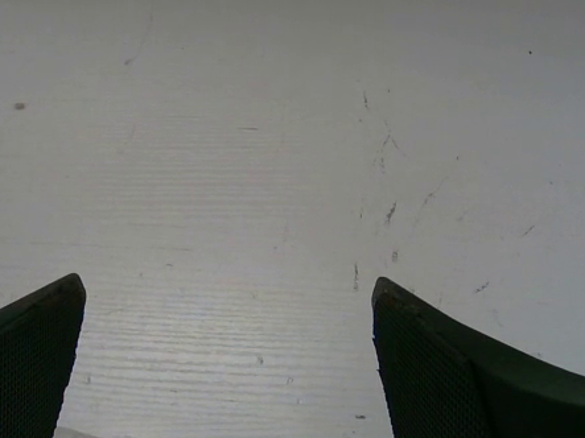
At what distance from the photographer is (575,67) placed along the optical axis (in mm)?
356

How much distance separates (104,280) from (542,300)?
22.3cm

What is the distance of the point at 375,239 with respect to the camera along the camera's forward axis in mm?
281

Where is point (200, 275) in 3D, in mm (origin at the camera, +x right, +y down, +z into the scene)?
(-48, 29, 263)

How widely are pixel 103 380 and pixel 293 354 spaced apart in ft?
0.297

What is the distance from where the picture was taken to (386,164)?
1.004ft

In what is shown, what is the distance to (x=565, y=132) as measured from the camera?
1.075 ft

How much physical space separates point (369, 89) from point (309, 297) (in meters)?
0.147

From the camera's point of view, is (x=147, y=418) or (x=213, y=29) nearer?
(x=147, y=418)

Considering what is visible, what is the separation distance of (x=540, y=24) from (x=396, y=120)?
14.2 cm

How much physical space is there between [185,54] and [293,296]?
7.11 inches

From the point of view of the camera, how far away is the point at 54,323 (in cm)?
12.2

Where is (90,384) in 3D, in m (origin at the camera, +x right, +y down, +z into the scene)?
(-0.094, 0.077, 0.231)

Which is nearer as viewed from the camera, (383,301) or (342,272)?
(383,301)

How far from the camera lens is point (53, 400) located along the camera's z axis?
0.121 meters

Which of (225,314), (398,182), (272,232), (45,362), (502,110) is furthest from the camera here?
(502,110)

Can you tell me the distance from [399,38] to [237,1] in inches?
4.56

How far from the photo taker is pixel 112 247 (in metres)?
0.267

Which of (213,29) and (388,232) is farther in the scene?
(213,29)

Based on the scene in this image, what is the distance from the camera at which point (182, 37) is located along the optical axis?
346 millimetres

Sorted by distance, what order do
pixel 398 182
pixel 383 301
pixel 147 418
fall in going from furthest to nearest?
pixel 398 182 → pixel 147 418 → pixel 383 301

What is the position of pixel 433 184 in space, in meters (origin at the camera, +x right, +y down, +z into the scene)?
(0.080, -0.020, 0.302)

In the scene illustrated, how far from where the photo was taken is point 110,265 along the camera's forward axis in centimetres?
26.1
